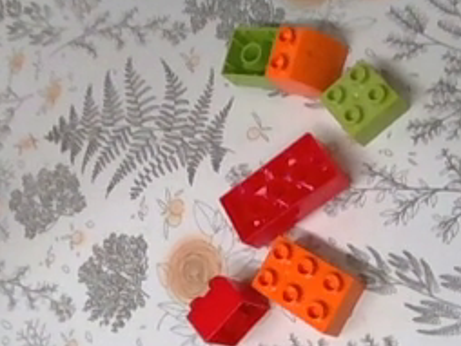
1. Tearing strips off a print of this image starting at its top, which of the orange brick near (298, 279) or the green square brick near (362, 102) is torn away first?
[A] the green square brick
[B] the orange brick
[A] the green square brick
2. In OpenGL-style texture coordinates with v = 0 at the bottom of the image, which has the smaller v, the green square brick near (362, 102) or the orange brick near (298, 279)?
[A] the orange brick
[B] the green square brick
[A] the orange brick
